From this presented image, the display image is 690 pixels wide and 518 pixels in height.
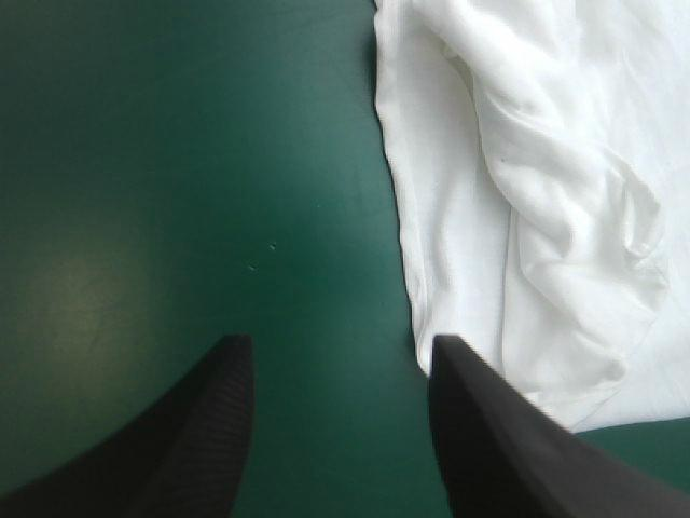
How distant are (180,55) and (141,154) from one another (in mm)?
48

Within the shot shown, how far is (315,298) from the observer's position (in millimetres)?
251

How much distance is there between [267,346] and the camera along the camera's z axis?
0.822ft

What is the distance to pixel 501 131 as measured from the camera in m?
0.236

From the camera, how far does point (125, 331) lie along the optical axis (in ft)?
0.807

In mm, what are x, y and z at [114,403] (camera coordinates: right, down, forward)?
(-104, 79, 248)

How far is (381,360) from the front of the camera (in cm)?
25.4

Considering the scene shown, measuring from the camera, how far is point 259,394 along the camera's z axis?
0.826ft

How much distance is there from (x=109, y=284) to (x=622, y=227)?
233 millimetres

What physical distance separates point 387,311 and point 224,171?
0.100 m

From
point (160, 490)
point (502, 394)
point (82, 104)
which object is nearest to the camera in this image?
point (160, 490)

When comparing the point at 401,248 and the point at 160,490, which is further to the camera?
the point at 401,248

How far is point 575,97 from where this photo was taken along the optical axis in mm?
243

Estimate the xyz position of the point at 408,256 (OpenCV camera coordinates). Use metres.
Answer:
(0.032, 0.011, 0.251)

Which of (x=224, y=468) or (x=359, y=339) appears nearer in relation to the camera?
(x=224, y=468)

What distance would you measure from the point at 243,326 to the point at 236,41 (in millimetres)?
130

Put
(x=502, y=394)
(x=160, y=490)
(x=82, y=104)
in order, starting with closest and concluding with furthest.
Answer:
(x=160, y=490) < (x=502, y=394) < (x=82, y=104)

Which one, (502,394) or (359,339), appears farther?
(359,339)

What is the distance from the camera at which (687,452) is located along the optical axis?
0.266 m

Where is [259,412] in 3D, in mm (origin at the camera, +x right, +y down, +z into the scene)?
(-38, 85, 252)

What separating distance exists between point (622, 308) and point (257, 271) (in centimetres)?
16.4

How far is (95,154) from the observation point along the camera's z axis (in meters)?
0.240
